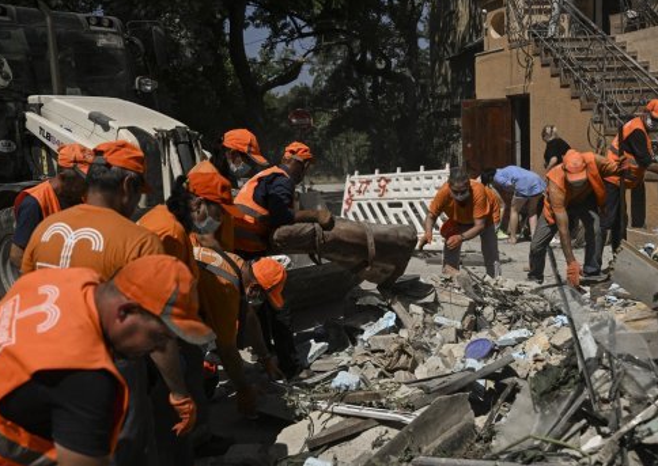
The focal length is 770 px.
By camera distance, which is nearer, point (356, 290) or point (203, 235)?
point (203, 235)

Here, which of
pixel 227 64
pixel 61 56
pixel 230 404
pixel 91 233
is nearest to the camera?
pixel 91 233

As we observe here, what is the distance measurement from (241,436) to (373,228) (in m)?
2.00

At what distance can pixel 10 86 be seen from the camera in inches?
298

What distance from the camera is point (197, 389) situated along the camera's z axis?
3912mm

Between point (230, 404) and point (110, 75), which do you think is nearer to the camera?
point (230, 404)

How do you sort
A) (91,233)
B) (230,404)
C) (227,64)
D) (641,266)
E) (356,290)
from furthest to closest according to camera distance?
1. (227,64)
2. (356,290)
3. (230,404)
4. (641,266)
5. (91,233)

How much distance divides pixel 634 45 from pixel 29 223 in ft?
35.2

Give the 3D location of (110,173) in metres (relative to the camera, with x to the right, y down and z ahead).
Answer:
(-0.96, -0.26, 3.51)

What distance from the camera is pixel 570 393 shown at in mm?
3685

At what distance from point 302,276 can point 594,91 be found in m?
7.27

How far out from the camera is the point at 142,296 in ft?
7.24

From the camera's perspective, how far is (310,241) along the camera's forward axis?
5370 mm

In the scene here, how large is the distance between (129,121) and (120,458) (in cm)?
502

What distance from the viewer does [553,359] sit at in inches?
182

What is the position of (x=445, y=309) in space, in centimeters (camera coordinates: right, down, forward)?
(97, 63, 630)

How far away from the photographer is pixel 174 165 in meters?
7.33

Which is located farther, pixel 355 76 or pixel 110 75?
pixel 355 76

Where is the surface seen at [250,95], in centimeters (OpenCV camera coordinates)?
(-181, -323, 1848)

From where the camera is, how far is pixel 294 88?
118ft

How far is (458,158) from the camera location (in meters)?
22.4

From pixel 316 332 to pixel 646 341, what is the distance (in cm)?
274

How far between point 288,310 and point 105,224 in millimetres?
2811
